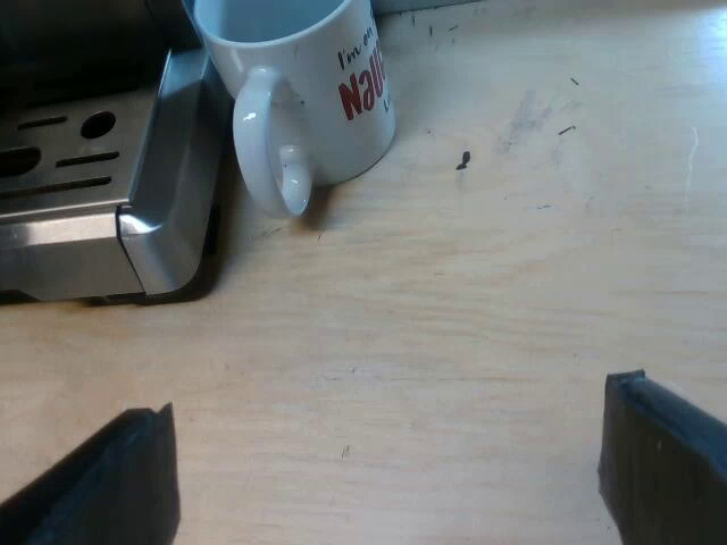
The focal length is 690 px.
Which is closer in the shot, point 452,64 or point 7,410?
point 7,410

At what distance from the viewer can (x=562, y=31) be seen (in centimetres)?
40.5

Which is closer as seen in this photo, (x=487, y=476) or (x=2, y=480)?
(x=487, y=476)

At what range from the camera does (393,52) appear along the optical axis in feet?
1.398

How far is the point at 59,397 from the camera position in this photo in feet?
1.111

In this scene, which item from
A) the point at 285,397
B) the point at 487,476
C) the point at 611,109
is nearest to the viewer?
the point at 487,476

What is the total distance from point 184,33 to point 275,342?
175mm

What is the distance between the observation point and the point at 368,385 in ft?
1.007

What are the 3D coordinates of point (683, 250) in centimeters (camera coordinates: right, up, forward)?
(13.8, 1.6, 31.2)

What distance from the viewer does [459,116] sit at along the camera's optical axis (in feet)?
1.264

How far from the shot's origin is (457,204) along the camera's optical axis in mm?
352

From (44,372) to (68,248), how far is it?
0.071 m

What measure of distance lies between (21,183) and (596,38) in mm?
316

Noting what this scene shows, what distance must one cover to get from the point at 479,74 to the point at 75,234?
234 millimetres

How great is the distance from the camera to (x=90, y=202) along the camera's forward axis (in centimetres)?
32.0

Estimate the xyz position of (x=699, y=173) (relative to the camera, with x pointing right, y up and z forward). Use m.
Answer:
(0.154, 0.053, 0.332)

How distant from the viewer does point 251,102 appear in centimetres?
30.3

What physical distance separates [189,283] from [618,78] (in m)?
0.253

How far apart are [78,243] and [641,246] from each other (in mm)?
255

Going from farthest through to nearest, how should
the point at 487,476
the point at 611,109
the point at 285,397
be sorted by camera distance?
the point at 611,109 → the point at 285,397 → the point at 487,476

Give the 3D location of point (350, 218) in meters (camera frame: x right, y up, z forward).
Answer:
(-0.012, 0.035, 0.362)

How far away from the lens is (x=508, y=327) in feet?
1.013

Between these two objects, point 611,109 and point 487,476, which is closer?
point 487,476
